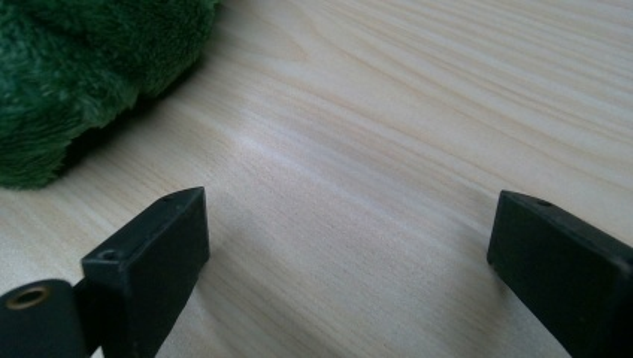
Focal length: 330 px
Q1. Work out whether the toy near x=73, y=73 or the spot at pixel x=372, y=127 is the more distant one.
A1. The spot at pixel x=372, y=127

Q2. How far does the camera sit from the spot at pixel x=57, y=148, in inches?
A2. Approx. 4.0 inches

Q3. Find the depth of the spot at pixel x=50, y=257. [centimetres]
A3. Approx. 10.0 centimetres

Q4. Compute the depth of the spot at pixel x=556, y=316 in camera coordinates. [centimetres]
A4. Approx. 6.6 centimetres

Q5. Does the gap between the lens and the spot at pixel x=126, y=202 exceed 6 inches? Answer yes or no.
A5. No

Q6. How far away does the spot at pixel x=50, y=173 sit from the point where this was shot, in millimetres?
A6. Approx. 109 millimetres

